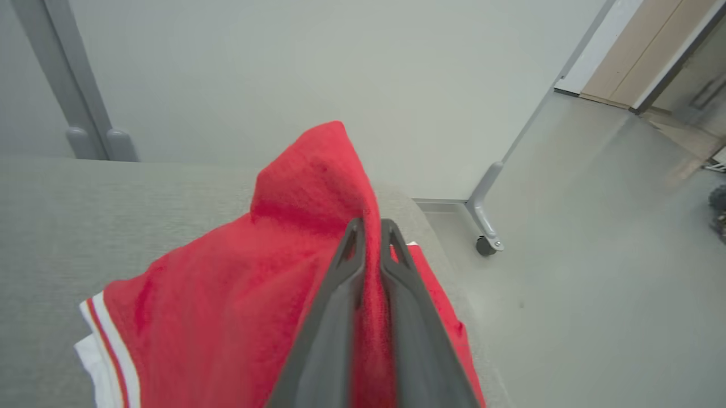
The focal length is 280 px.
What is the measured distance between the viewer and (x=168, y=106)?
0.535 meters

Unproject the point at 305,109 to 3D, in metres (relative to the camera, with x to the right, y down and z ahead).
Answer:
(-0.121, -0.204, 0.598)

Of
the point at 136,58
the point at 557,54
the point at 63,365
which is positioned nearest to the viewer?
the point at 63,365

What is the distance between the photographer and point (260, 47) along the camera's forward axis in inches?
19.70

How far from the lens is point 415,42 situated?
21.73 inches

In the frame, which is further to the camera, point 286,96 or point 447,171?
point 447,171

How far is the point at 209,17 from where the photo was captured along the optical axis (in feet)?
1.483

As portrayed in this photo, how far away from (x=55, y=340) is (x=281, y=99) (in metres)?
0.506

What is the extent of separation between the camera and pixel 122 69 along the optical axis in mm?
475

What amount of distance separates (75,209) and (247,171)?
0.168m

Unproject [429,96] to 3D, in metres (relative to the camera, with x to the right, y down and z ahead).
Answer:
(0.155, -0.249, 0.641)

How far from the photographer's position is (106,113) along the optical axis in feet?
1.705

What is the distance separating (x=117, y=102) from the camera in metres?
0.512

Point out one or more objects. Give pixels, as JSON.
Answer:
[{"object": "caster wheel", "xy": [485, 246]}]

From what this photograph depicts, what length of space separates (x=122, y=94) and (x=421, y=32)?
1.905 feet

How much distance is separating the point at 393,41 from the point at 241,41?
283 mm

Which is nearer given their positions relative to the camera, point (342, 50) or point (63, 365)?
point (63, 365)

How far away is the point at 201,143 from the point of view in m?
0.602
